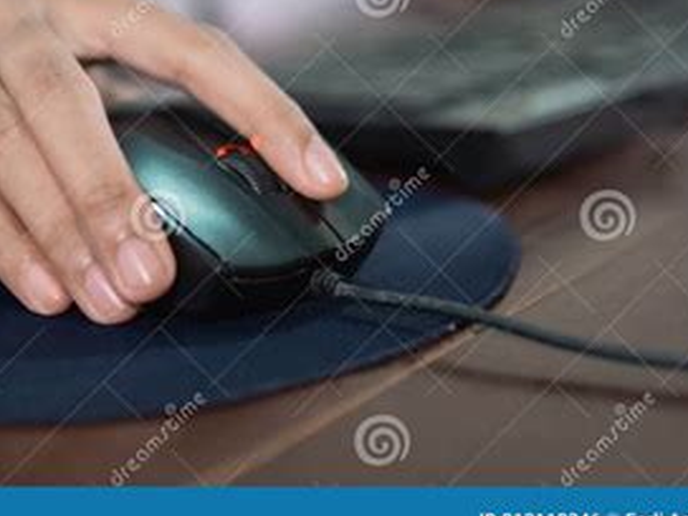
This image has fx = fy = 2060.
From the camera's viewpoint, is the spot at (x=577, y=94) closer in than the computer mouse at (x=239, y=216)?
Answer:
No
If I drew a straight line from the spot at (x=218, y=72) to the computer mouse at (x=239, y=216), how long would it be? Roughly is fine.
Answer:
~6 cm
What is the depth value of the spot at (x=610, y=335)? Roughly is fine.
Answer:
~54 cm
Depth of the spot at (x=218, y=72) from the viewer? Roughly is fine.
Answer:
~59 cm
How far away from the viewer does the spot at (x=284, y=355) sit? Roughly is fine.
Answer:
~53 cm
